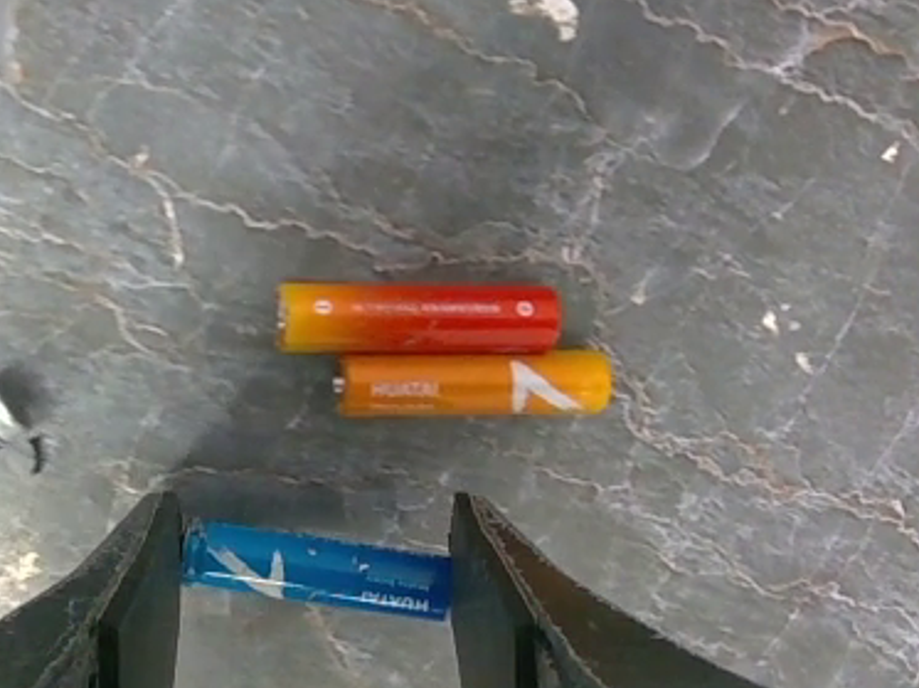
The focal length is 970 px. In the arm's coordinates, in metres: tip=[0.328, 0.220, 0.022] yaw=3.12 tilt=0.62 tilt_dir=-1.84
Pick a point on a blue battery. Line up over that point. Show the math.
Blue battery: pixel (277, 565)
Going straight down, the gripper lands at: (316, 514)
Offset right in the picture ≈ -0.007 m
Offset up in the picture ≈ -0.003 m
Picture right, in the arm's axes = (cos(yaw), sin(yaw)) = (cos(3.12), sin(3.12)) = (-1.000, 0.022)
Picture up, in the arm's axes = (-sin(yaw), cos(yaw)) = (-0.022, -1.000)
Move = offset right × picture right + offset up × picture up = -0.007 × (-1.000, 0.022) + (-0.003) × (-0.022, -1.000) = (0.007, 0.003) m
Target = tip + move = (0.328, 0.220) + (0.007, 0.003) = (0.335, 0.223) m
Distance to move = √(0.007² + 0.003²) = 0.008 m
Lined up before the move (within 0.02 m)? 0.008 < 0.02, so yes
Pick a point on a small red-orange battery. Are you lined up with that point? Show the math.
Small red-orange battery: pixel (326, 319)
Going straight down, the gripper lands at: (316, 514)
Offset right in the picture ≈ 0.002 m
Offset up in the picture ≈ 0.031 m
Picture right, in the arm's axes = (cos(yaw), sin(yaw)) = (cos(3.12), sin(3.12)) = (-1.000, 0.022)
Picture up, in the arm's axes = (-sin(yaw), cos(yaw)) = (-0.022, -1.000)
Move = offset right × picture right + offset up × picture up = 0.002 × (-1.000, 0.022) + 0.031 × (-0.022, -1.000) = (-0.003, -0.031) m
Target = tip + move = (0.328, 0.220) + (-0.003, -0.031) = (0.325, 0.189) m
Distance to move = √((-0.003)² + (-0.031)²) = 0.031 m
Lined up (within 0.02 m)? 0.031 ≥ 0.02, so no
